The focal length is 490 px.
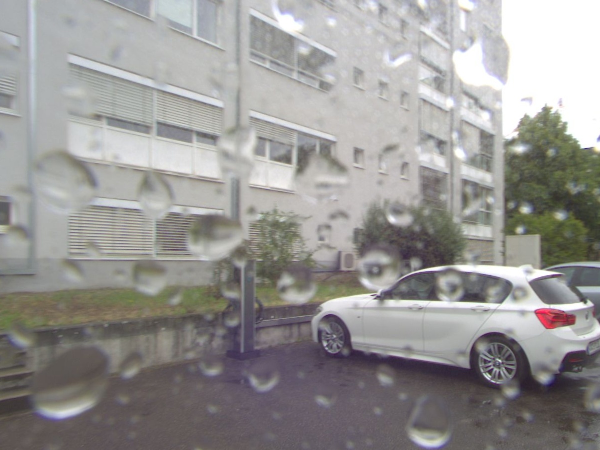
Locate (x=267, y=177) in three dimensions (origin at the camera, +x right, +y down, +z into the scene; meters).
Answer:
(-1.03, -1.48, 16.09)

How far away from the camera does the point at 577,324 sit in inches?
210

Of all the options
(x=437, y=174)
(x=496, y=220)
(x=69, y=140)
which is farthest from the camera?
(x=496, y=220)

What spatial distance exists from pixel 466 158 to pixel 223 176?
17.0 meters

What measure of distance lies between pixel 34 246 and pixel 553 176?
35.1m

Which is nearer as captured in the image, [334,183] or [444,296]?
[444,296]

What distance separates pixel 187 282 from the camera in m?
13.6

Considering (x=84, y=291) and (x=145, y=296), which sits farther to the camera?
(x=84, y=291)

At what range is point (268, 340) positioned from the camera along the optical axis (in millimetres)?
8355

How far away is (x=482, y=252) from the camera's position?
90.0ft

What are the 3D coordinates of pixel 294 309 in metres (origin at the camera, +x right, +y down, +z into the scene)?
(-0.09, 1.48, 8.85)

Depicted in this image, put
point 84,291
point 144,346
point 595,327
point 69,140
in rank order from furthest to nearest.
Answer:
point 69,140
point 84,291
point 144,346
point 595,327

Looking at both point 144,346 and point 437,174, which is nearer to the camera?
point 144,346

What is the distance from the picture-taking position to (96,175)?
39.5 feet

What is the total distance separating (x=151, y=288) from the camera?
1135cm

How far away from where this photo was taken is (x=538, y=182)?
36727 mm

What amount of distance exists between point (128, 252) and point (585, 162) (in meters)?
37.1

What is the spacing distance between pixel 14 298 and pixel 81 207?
3.02 m

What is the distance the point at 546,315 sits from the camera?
17.4ft

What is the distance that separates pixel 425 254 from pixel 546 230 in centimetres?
1220

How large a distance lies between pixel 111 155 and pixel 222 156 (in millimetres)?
3296

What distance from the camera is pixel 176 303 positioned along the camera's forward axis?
28.1ft

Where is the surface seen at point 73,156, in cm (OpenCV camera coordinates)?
(-518, -148, 1186)
